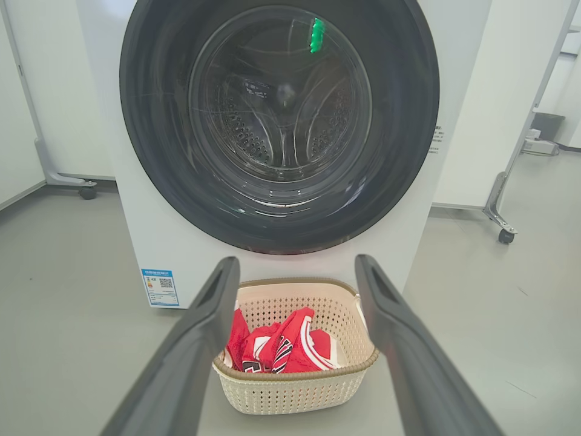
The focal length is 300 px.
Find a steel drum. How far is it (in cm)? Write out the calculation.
Location: (279, 121)
Endpoints: (191, 104), (368, 89)
Span in pixels = sqrt((368 - 191)^2 + (104 - 89)^2) = 178 px
Real span ≈ 29.9 cm
Distance from the camera = focal length * real span / span in pixels = 300 * 29.9 / 178 = 50.4 cm
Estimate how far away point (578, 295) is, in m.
0.843
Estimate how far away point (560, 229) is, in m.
1.244
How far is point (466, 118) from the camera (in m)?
1.079
